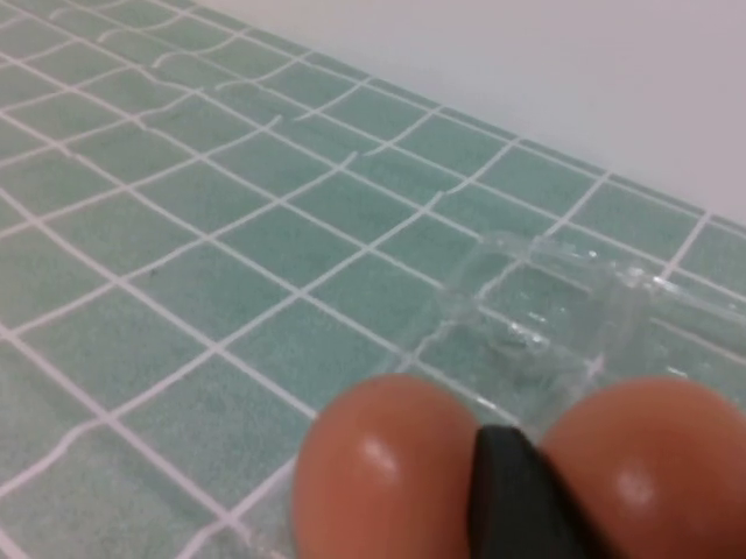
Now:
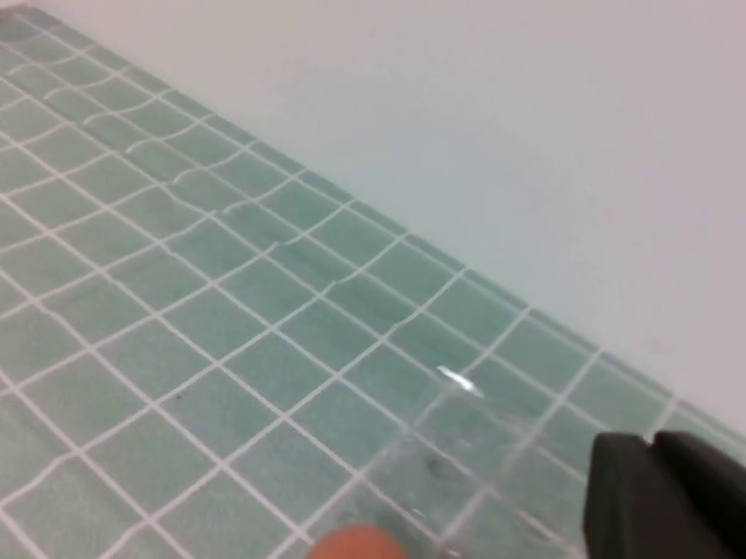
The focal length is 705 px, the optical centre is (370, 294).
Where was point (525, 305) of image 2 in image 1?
[602, 171]
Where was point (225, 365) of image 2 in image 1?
[218, 239]
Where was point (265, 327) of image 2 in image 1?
[269, 200]
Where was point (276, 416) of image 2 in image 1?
[289, 292]
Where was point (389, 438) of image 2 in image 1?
[445, 314]
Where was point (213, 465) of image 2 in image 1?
[203, 349]
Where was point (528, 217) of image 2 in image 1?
[604, 45]
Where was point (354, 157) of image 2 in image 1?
[372, 23]
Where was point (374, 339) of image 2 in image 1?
[413, 210]
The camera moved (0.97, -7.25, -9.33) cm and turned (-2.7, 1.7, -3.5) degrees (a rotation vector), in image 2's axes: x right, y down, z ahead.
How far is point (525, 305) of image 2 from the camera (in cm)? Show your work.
Match in image 1: (602, 171)
Lens distortion: small
Corrected for the turn = (602, 171) rotated by (2.7, -1.7, 3.5) degrees = (589, 152)
Shift in y = 152 − 305 = -153 px
Pixels from centre = 152 − 294 = -142 px
Depth = (focal length × move down − pixels from centre × move ahead) / shift = (705 × (-7.25) − (-142) × (-9.33)) / (-153) = (-5111.25 − 1324.86) / (-153) = -6436.11 / (-153) = 42.1 cm
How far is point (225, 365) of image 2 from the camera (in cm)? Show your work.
Match in image 1: (218, 239)
Lens distortion: small
Corrected for the turn = (218, 239) rotated by (2.7, -1.7, 3.5) degrees = (200, 195)
Shift in y = 195 − 365 = -170 px
Pixels from centre = 195 − 294 = -99 px
Depth = (focal length × move down − pixels from centre × move ahead) / shift = (705 × (-7.25) − (-99) × (-9.33)) / (-170) = (-5111.25 − 923.67) / (-170) = -6034.92 / (-170) = 35.5 cm
